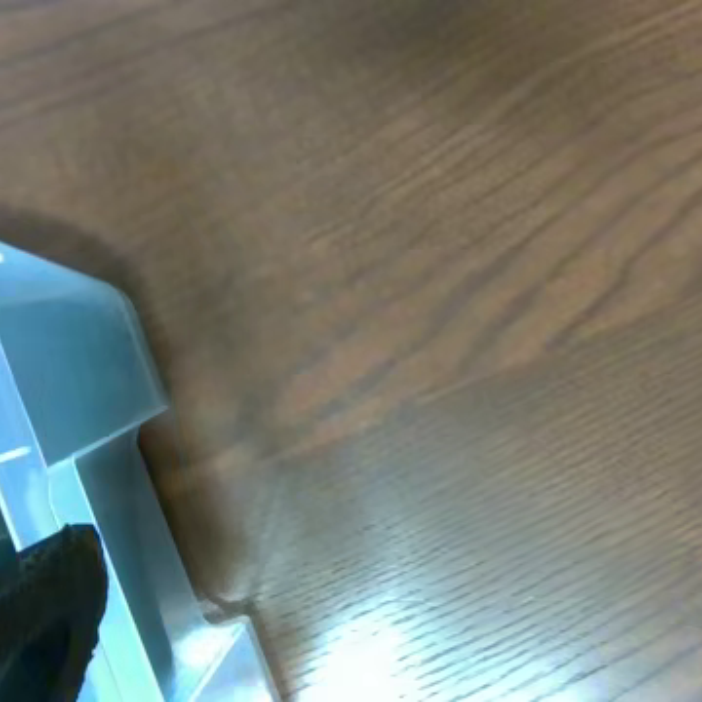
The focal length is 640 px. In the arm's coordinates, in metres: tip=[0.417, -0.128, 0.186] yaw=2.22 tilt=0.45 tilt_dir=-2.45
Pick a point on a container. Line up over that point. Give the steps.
Container: pixel (34, 324)
Spot straight below the gripper: (425, 434)
Gap right in the image ≈ -0.115 m
Gap up in the image ≈ 0.043 m
Image right, in the arm's axes = (cos(yaw), sin(yaw)) = (cos(2.22), sin(2.22)) = (-0.605, 0.797)
Image up, in the arm's axes = (-sin(yaw), cos(yaw)) = (-0.797, -0.605)
Move = gap right × image right + gap up × image up = -0.115 × (-0.605, 0.797) + 0.043 × (-0.797, -0.605) = (0.035, -0.118) m
New position = tip + move = (0.417, -0.128) + (0.035, -0.118) = (0.452, -0.246) m
Length of the move = √(0.035² + (-0.118)²) = 0.123 m
Lined up to begin with (within 0.02 m)? 0.123 ≥ 0.02, so no
